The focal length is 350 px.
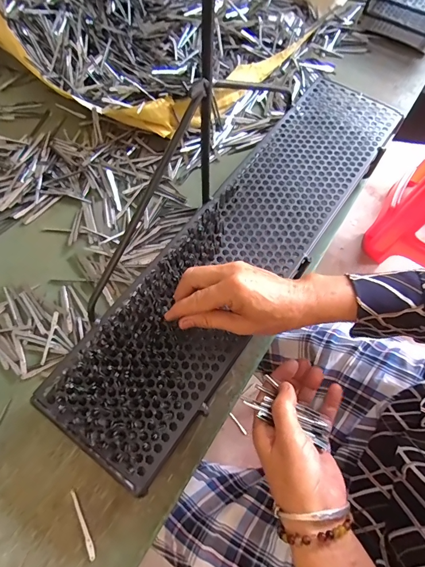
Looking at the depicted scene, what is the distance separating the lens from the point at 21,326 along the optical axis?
0.443 meters

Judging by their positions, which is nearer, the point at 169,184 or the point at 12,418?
the point at 12,418

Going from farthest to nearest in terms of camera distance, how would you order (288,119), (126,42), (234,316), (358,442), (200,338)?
1. (126,42)
2. (288,119)
3. (358,442)
4. (200,338)
5. (234,316)

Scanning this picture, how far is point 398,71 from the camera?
677 millimetres

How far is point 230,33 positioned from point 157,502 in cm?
75.9

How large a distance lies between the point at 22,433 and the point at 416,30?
935 millimetres

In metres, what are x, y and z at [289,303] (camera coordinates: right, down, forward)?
(0.069, 0.018, 0.312)

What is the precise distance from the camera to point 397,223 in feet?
3.519

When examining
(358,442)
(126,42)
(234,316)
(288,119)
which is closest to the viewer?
(234,316)

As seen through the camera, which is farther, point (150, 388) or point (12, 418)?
point (12, 418)

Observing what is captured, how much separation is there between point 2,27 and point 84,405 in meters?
0.646

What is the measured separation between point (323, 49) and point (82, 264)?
630 mm

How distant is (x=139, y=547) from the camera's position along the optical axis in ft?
1.144

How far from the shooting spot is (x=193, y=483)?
45.8 centimetres

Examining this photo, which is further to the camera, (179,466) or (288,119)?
(288,119)

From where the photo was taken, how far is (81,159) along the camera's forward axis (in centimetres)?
54.8

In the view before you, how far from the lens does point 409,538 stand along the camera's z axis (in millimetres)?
274

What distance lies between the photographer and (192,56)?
0.591 m

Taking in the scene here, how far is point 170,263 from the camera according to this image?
40.0 centimetres

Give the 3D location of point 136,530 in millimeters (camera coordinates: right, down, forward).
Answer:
(-78, 252, 355)

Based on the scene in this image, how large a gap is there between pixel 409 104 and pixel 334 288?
0.513 m

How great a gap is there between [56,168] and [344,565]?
59.3 cm

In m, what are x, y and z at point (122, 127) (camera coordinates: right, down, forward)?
(-0.154, -0.267, 0.597)
